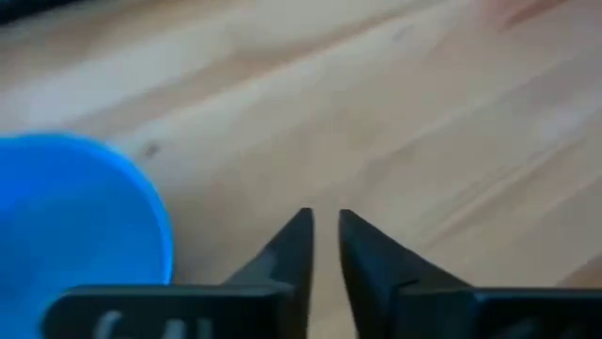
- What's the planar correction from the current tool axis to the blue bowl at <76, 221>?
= 147 millimetres to the left, 34 millimetres down
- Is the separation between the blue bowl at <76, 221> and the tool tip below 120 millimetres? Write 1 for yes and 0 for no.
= 0
